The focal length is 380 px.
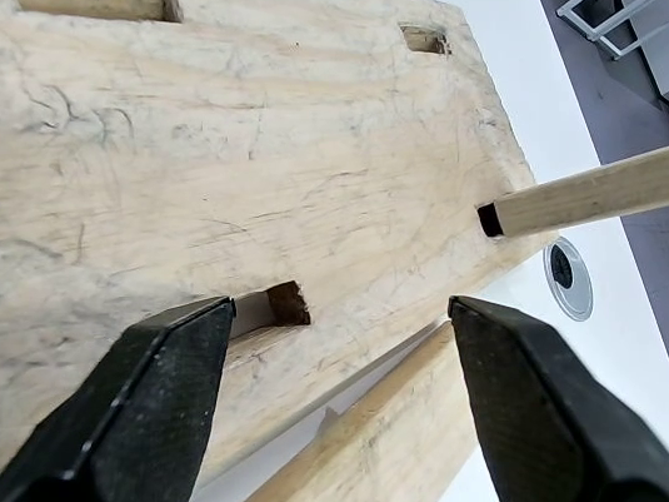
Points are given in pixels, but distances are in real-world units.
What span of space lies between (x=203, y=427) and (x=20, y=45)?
0.10 meters

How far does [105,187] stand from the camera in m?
0.10

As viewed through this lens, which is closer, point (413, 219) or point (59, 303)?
point (59, 303)

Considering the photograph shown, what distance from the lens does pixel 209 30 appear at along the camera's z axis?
0.407 feet

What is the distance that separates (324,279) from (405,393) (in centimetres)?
6.0

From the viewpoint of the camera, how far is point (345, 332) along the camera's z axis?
0.392 feet

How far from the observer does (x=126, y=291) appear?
9.2cm

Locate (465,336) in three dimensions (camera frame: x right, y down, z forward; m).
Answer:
(0.032, 0.021, 0.089)

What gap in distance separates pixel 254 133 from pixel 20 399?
0.09m

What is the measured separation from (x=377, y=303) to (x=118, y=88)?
96 mm

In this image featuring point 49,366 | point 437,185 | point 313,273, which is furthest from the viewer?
point 437,185

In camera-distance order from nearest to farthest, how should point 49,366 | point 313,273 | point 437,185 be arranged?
point 49,366
point 313,273
point 437,185

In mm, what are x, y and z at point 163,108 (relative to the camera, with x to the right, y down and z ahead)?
(-47, -38, 109)

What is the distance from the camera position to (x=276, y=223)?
0.385ft

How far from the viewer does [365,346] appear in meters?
0.12

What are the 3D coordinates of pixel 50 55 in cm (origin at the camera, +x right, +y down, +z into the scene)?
(-6.8, -4.7, 9.8)

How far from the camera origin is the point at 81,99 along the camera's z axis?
99 millimetres

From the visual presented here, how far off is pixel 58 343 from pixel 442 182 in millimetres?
145

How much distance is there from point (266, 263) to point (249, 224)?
0.041ft

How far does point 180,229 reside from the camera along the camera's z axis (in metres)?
0.10

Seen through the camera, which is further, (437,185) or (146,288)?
(437,185)

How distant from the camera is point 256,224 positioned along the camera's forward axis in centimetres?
11.4

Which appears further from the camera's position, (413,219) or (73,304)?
(413,219)
